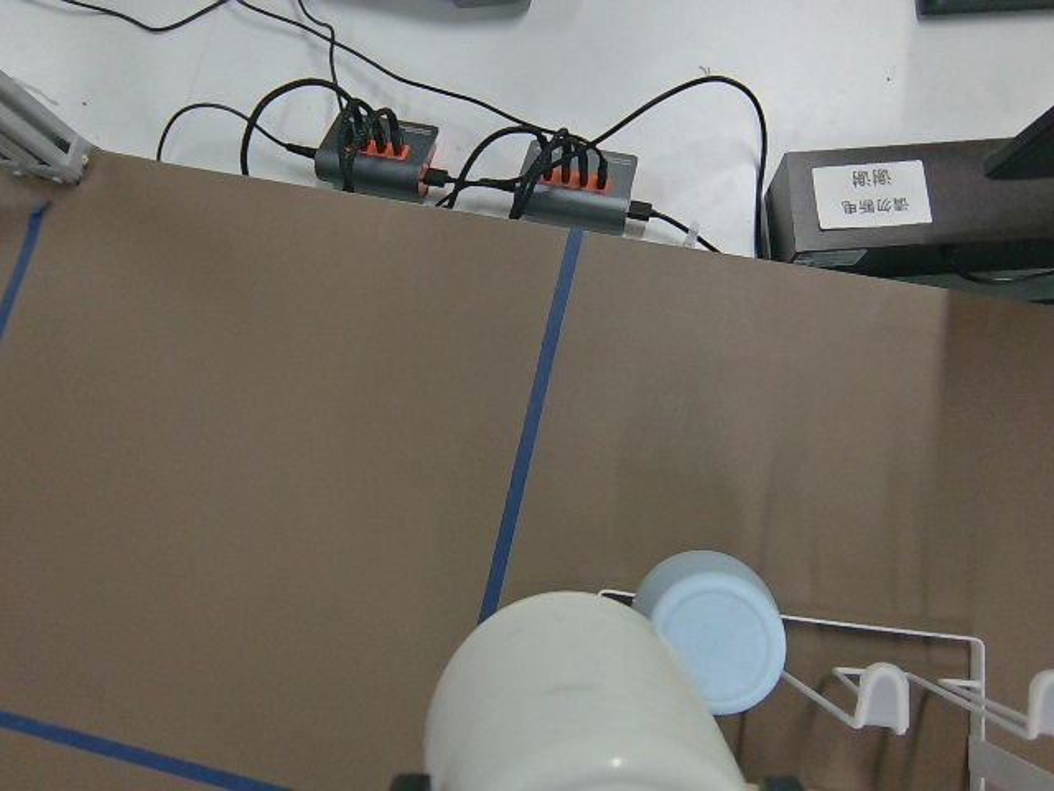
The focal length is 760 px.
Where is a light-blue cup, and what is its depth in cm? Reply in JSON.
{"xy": [712, 608], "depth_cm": 32.2}
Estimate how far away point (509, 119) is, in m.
0.67
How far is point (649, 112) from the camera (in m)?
0.66
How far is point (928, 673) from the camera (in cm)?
45.6
